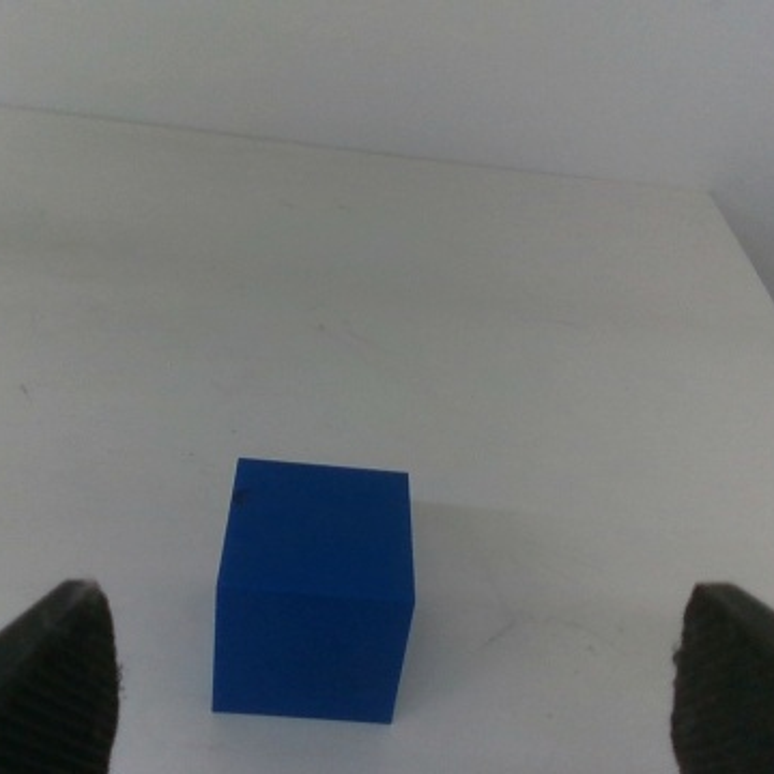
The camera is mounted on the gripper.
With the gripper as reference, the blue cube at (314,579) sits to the left.
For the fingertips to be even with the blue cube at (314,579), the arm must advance 109 mm.
